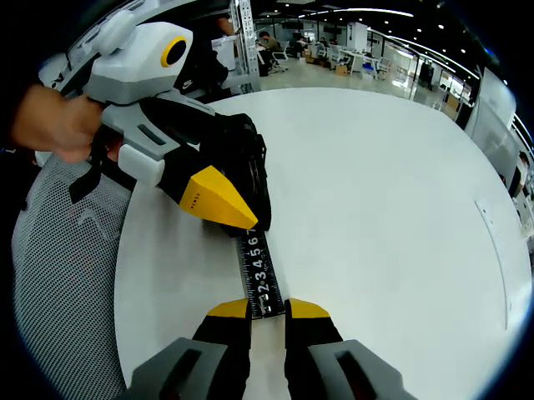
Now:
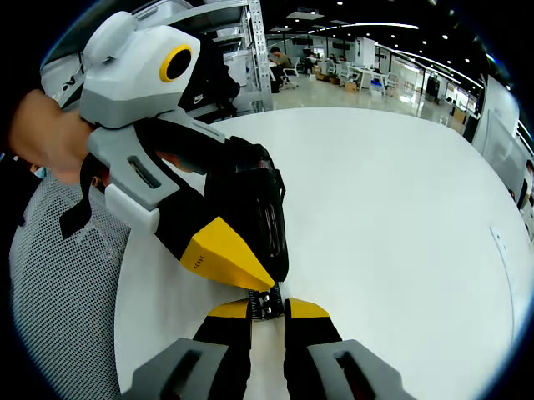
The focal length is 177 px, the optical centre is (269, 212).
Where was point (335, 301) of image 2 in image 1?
[318, 250]
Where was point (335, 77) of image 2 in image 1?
[326, 61]
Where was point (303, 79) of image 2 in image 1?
[292, 62]
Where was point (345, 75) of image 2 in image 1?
[335, 58]
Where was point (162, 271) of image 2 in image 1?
[160, 236]
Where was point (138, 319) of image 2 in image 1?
[138, 285]
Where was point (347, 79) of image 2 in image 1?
[338, 62]
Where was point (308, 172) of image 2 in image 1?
[292, 142]
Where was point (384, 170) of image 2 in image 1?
[364, 141]
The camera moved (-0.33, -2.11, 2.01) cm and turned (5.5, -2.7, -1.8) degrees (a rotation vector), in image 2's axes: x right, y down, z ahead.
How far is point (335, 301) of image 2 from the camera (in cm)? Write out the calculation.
Same point in image 1: (318, 250)
Lens distortion: too large to triangulate
Depth by eye ≈ 11.8 cm
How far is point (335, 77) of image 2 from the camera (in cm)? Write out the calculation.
Same point in image 1: (326, 61)
Lens distortion: too large to triangulate
Depth by eye ≈ 315.5 cm
